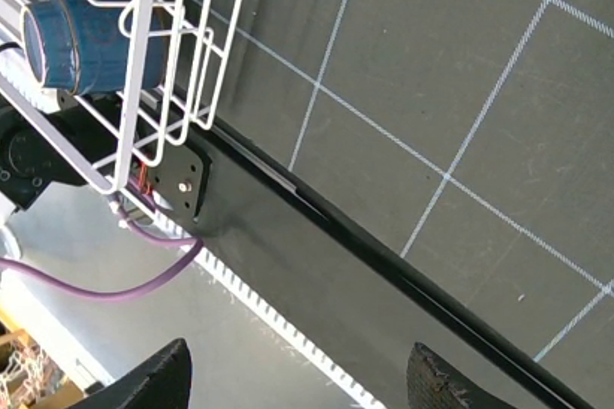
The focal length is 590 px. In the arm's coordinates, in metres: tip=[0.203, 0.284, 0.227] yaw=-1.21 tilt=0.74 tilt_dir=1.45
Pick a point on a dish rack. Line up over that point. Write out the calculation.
Dish rack: pixel (194, 67)
Where the gripper would land: (576, 140)
Error right in the image ≈ -0.227 m
Error up in the image ≈ 0.012 m
Image right, in the arm's axes = (cos(yaw), sin(yaw)) = (cos(-1.21), sin(-1.21)) = (0.353, -0.936)
Image up, in the arm's axes = (-sin(yaw), cos(yaw)) = (0.936, 0.353)
Move = error right * image right + error up * image up = -0.227 * (0.353, -0.936) + 0.012 * (0.936, 0.353) = (-0.069, 0.217) m
Goal = tip + move = (0.203, 0.284) + (-0.069, 0.217) = (0.134, 0.501) m
Length of the move = sqrt((-0.069)^2 + 0.217^2) = 0.228 m
Lined up before the move (within 0.02 m)? 0.228 >= 0.02, so no
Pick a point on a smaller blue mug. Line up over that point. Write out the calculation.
Smaller blue mug: pixel (75, 42)
Where the gripper would land: (576, 140)
Error right in the image ≈ -0.286 m
Error up in the image ≈ 0.028 m
Image right, in the arm's axes = (cos(yaw), sin(yaw)) = (cos(-1.21), sin(-1.21)) = (0.353, -0.936)
Image up, in the arm's axes = (-sin(yaw), cos(yaw)) = (0.936, 0.353)
Move = error right * image right + error up * image up = -0.286 * (0.353, -0.936) + 0.028 * (0.936, 0.353) = (-0.075, 0.278) m
Goal = tip + move = (0.203, 0.284) + (-0.075, 0.278) = (0.128, 0.562) m
Length of the move = sqrt((-0.075)^2 + 0.278^2) = 0.288 m
Lined up before the move (within 0.02 m)? 0.288 >= 0.02, so no
